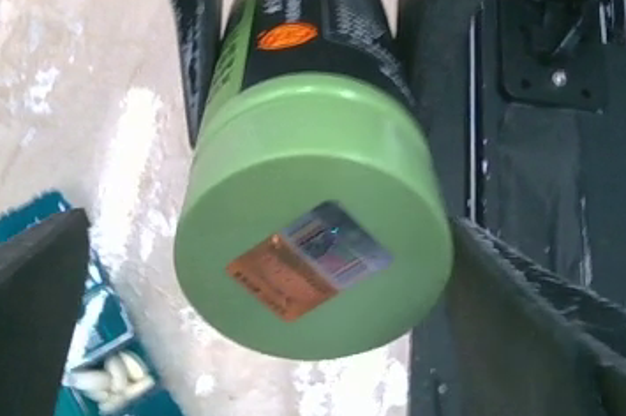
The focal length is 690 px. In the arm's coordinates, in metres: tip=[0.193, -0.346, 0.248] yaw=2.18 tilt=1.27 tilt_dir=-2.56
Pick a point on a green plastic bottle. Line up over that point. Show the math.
Green plastic bottle: at (314, 251)
Spot straight below the gripper: (262, 233)
Offset right in the picture ≈ 0.007 m
Offset up in the picture ≈ -0.011 m
Picture right, in the arm's axes = (cos(yaw), sin(yaw)) = (cos(2.18), sin(2.18)) = (-0.572, 0.820)
Picture up, in the arm's axes = (-sin(yaw), cos(yaw)) = (-0.820, -0.572)
Move = offset right × picture right + offset up × picture up = 0.007 × (-0.572, 0.820) + (-0.011) × (-0.820, -0.572) = (0.005, 0.012) m
New position = tip + move = (0.193, -0.346) + (0.005, 0.012) = (0.198, -0.334) m
Distance to move = √(0.005² + 0.012²) = 0.013 m
Already lined up (within 0.02 m)? 0.013 < 0.02, so yes
